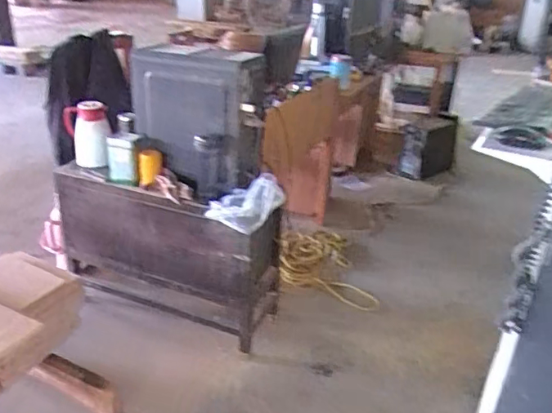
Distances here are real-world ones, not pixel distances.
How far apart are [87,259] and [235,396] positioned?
848mm

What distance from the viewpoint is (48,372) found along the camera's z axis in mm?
1717

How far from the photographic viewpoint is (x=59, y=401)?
170.2 cm

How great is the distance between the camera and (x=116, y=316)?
2.169m

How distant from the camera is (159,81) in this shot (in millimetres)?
1805

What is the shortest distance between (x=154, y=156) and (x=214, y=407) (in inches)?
34.94

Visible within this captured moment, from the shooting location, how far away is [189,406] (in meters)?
1.780

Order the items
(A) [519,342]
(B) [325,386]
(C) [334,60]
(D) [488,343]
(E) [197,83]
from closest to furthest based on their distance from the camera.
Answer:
(A) [519,342], (E) [197,83], (B) [325,386], (D) [488,343], (C) [334,60]

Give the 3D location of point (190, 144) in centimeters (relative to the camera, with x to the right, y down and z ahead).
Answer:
(-29.8, -21.4, 179.8)

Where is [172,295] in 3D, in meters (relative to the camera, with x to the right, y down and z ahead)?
(-0.399, 0.346, 2.003)

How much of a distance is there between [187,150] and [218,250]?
373 mm

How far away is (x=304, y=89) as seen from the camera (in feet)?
8.824

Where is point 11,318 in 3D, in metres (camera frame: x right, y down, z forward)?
(-0.728, 0.310, 1.403)

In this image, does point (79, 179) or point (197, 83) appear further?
point (79, 179)

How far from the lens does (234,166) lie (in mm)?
1755

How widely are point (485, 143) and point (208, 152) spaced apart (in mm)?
911

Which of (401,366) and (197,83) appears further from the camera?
(401,366)

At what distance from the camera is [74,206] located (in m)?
2.005

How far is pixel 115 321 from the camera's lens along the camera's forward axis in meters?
2.153

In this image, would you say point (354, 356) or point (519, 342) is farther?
point (354, 356)

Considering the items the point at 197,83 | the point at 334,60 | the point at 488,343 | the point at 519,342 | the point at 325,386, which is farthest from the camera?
the point at 334,60

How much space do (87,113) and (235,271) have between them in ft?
2.787

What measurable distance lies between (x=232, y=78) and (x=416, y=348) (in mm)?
1246
